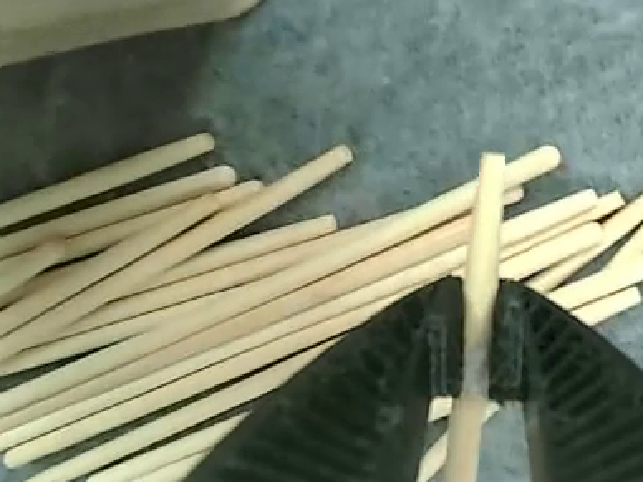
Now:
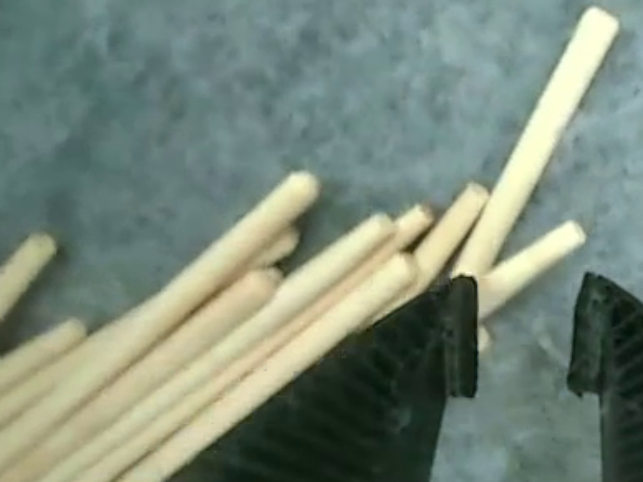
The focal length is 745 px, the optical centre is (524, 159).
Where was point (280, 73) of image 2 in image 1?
[551, 79]
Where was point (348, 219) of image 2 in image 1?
[561, 190]
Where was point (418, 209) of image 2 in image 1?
[613, 194]
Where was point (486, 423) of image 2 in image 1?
hidden
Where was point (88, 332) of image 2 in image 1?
[339, 227]
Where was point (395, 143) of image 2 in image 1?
[610, 144]
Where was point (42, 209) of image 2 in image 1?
[345, 129]
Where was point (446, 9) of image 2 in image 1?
out of view
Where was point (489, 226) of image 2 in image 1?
out of view
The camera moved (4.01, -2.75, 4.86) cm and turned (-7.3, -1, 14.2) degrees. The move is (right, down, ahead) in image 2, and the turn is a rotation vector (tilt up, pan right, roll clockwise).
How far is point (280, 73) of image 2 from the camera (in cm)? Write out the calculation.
Same point in image 1: (551, 79)
Lens distortion: small
With the camera's turn undone = (551, 79) rotated by (7.3, 1, -14.2) degrees = (532, -24)
Parallax in x = 532 - 280 = 252 px
Pixels from centre = 532 - 524 = 8 px
Depth = (focal length * move right - pixels from centre * move ahead) / parallax = (745 * 4.01 - 8 * 4.86) / 252 = (2987.45 - 38.88) / 252 = 2948.57 / 252 = 11.7 cm
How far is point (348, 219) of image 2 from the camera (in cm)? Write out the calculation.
Same point in image 1: (561, 190)
Lens distortion: small
With the camera's turn undone = (561, 190) rotated by (7.3, 1, -14.2) degrees = (569, 84)
Parallax in x = 569 - 348 = 221 px
Pixels from centre = 569 - 524 = 45 px
Depth = (focal length * move right - pixels from centre * move ahead) / parallax = (745 * 4.01 - 45 * 4.86) / 221 = (2987.45 - 218.7) / 221 = 2768.75 / 221 = 12.5 cm
